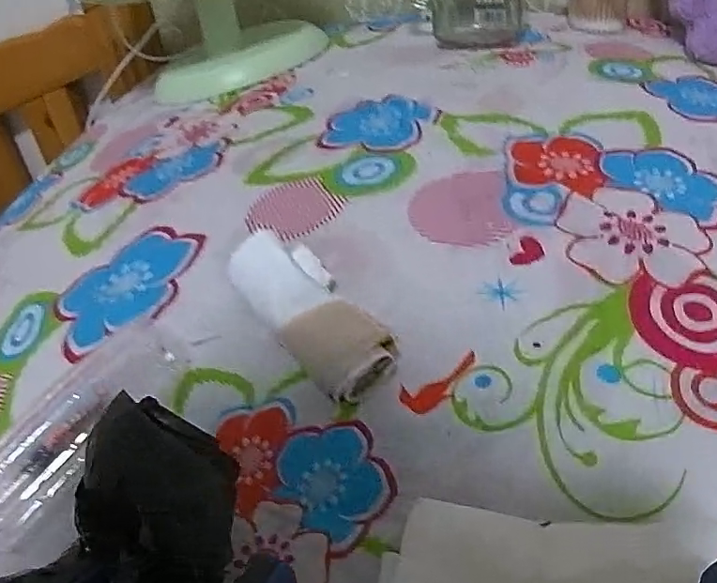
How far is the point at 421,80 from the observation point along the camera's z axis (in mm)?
403

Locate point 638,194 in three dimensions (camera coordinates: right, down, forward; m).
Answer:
(0.129, -0.050, 0.249)

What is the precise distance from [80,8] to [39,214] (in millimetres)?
367

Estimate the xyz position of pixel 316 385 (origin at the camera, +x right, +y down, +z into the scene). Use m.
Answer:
(-0.014, 0.031, 0.195)

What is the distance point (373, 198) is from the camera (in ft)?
0.93

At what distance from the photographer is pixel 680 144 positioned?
284mm

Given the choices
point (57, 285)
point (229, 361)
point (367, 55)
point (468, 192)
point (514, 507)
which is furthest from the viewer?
point (367, 55)

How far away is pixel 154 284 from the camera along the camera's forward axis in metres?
0.27

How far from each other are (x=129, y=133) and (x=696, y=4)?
18.79 inches

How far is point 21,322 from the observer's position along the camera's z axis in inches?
11.10

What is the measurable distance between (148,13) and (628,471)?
68.9 centimetres

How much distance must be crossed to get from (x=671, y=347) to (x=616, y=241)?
0.206 ft

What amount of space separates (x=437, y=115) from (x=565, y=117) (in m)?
0.08

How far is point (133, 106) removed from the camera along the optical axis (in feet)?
1.73

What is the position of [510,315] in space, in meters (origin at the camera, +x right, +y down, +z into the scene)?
(0.054, 0.008, 0.203)

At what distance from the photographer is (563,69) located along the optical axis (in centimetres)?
39.1

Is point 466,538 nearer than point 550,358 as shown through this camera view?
Yes

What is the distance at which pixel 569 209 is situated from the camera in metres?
0.25

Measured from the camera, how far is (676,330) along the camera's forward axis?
18.2 centimetres

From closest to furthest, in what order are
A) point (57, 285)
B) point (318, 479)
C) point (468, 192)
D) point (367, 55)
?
point (318, 479)
point (468, 192)
point (57, 285)
point (367, 55)

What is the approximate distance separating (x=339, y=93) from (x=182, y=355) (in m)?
0.26

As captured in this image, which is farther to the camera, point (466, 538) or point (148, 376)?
point (148, 376)

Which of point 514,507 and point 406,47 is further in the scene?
point 406,47
